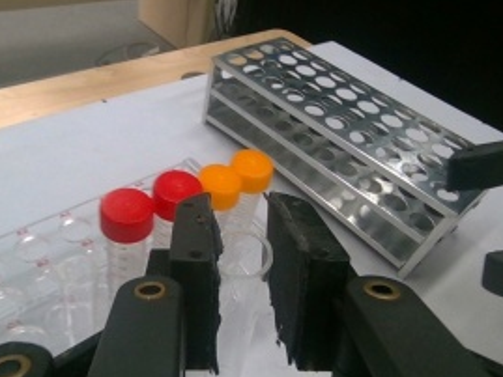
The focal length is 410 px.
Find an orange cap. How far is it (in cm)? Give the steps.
Pixel: (221, 181)
Opposite edges: (213, 165), (232, 205)
Apparent span = √((232 − 213)² + (205 − 165)²) = 44 px
Real span ≈ 2.1 cm
Distance = focal length × real span ÷ apparent span = 410 × 2.1 ÷ 44 = 19.6 cm
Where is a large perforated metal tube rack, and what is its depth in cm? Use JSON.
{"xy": [354, 146], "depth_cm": 30.1}
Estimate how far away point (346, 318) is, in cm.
7.3
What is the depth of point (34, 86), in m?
0.468
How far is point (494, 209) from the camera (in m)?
0.392
